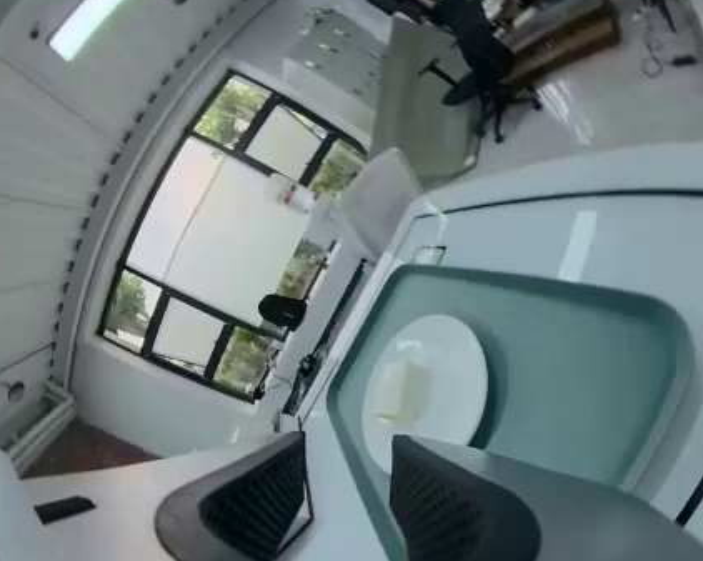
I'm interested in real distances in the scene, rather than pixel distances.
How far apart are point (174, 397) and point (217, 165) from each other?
275.3 cm

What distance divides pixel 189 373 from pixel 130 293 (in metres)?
1.209

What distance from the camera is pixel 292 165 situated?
2961 mm

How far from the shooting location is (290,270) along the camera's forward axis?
2997 millimetres

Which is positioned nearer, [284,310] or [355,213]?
[355,213]

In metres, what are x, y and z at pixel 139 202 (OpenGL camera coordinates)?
(-2.321, 0.938, -2.294)

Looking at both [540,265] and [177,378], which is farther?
[177,378]

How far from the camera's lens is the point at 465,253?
285 millimetres

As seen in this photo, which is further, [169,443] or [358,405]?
[169,443]

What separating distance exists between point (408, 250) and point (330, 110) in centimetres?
296.3

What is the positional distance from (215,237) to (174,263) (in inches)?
22.68

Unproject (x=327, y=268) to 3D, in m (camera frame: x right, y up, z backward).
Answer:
(-0.264, 0.131, -2.762)

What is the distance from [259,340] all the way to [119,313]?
5.859ft

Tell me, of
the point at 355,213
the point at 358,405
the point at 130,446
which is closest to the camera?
the point at 358,405

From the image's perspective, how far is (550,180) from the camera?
213 mm

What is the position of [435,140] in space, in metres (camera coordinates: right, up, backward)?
(0.724, 1.240, -2.057)

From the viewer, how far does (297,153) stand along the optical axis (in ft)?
9.735

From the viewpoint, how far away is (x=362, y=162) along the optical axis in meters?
3.254

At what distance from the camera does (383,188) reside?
27.75 inches

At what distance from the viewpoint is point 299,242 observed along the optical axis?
3.017 metres

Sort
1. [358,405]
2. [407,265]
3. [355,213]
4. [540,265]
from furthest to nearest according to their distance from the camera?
[355,213] → [407,265] → [358,405] → [540,265]

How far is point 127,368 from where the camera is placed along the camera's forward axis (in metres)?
2.222

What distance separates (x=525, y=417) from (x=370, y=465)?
17.3 centimetres
